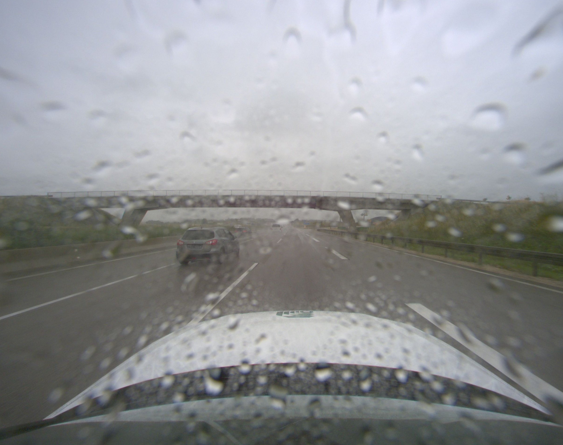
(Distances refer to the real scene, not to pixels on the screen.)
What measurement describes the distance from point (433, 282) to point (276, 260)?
603cm

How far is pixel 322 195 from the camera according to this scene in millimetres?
42409

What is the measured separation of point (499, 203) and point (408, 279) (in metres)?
16.5

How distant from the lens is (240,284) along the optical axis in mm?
6025

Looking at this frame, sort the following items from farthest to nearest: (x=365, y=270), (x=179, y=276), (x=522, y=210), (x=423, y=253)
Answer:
(x=522, y=210) > (x=423, y=253) > (x=365, y=270) > (x=179, y=276)

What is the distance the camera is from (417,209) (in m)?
42.6

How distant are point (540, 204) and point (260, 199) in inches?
1449

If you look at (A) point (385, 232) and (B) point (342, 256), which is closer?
(B) point (342, 256)

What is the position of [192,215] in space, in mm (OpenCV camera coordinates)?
(-2771, -199, 7304)

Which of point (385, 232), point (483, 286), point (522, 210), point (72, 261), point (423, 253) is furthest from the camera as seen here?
point (385, 232)

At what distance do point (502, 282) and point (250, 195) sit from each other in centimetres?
3962

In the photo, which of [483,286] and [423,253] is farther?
[423,253]

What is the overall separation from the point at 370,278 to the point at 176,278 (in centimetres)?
574

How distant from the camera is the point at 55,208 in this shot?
4272 centimetres

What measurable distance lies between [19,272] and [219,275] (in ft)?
24.6

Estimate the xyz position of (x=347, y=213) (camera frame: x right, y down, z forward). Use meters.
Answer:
(12.93, -1.64, 43.28)

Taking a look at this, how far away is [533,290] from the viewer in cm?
489

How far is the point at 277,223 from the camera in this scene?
1622 inches

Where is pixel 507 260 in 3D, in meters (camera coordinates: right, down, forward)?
(10.48, 1.76, 10.01)

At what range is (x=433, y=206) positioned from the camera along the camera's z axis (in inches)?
1560

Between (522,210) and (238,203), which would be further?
(238,203)

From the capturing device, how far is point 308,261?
9734mm

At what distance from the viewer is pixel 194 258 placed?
7.24 metres
